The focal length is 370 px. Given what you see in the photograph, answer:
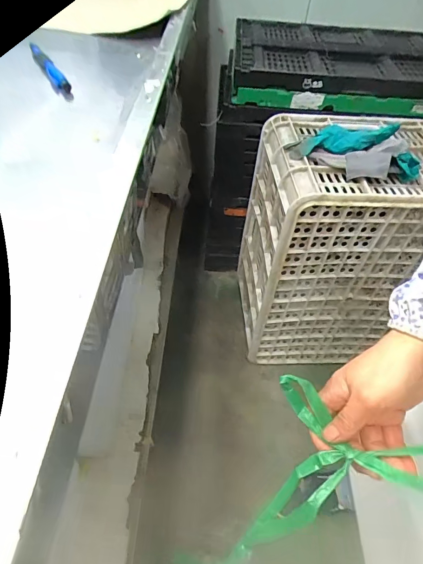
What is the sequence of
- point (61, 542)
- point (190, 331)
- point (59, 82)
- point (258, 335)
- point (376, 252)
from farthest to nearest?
point (190, 331) → point (258, 335) → point (376, 252) → point (61, 542) → point (59, 82)

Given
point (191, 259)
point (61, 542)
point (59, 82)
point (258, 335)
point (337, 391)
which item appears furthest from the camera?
point (191, 259)

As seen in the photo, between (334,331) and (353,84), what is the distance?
24.02 inches

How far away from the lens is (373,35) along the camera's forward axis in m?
0.969

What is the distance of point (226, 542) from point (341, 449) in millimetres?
593

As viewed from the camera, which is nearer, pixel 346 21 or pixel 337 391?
pixel 337 391

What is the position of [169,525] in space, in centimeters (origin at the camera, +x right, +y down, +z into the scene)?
(-8.7, 50.4, 76.3)

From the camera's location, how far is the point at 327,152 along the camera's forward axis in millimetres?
724

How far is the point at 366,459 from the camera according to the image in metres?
0.307

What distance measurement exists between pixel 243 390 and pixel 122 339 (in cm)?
39.6

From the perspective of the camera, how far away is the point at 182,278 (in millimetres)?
1272

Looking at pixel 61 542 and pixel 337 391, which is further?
pixel 61 542

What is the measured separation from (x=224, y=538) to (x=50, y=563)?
35.3cm

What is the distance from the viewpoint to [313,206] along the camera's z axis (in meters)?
0.659

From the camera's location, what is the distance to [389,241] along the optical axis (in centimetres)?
75.9

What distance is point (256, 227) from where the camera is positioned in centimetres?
98.4

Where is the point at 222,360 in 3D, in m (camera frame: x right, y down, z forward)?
(0.032, 0.234, 1.095)

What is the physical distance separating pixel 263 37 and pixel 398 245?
24.17 inches

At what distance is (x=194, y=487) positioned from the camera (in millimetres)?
821

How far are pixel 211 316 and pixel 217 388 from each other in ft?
0.918

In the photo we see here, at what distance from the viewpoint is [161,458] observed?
32.89 inches

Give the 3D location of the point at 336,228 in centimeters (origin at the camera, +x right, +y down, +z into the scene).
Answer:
(24.3, -10.5, 71.8)

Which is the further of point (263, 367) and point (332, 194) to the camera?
point (263, 367)
